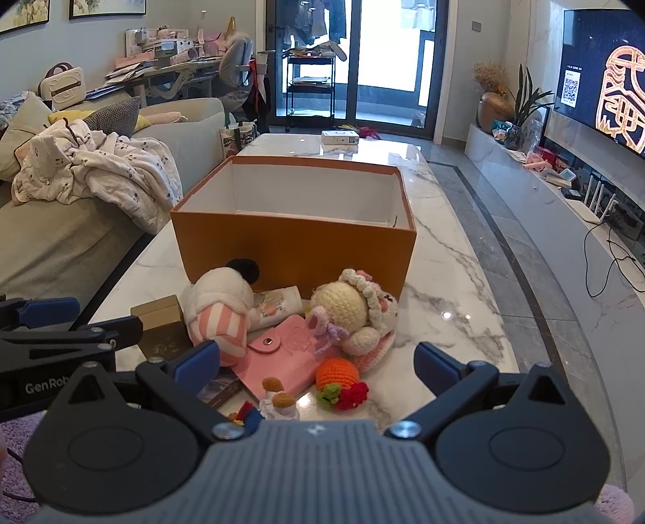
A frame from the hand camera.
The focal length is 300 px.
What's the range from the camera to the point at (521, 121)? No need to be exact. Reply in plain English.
1.6 m, roughly.
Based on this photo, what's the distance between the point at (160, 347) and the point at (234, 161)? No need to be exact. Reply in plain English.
~0.4 m
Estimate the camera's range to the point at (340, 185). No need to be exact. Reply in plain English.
It's about 0.5 m away.
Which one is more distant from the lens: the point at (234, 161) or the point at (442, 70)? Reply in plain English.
I'd go with the point at (442, 70).
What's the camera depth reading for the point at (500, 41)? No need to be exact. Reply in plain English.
It's roughly 1.7 m from the lens.
